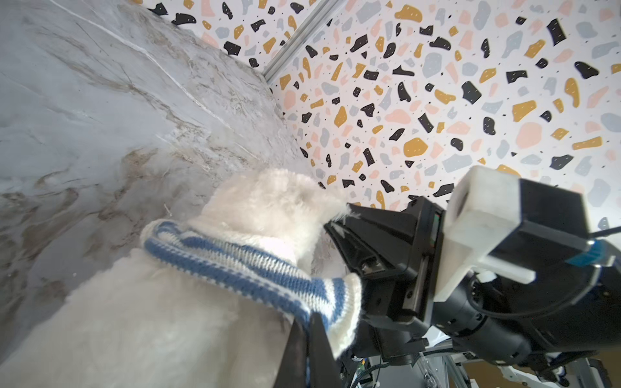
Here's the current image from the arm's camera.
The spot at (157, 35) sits 425 millimetres from the camera.
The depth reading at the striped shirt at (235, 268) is 98 millimetres.
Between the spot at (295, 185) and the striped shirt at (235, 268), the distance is 82 millimetres.
